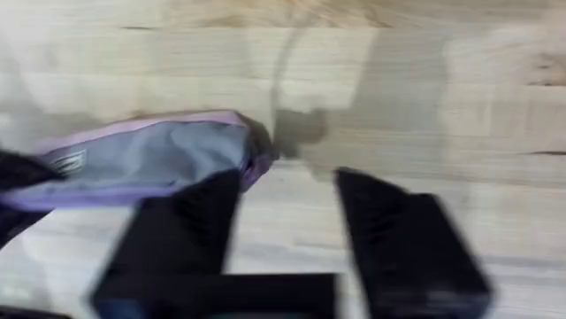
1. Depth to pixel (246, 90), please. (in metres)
0.316
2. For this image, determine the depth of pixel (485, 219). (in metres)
0.316
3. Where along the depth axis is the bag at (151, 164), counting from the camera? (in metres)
0.265
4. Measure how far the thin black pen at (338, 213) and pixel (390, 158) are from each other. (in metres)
Not in view
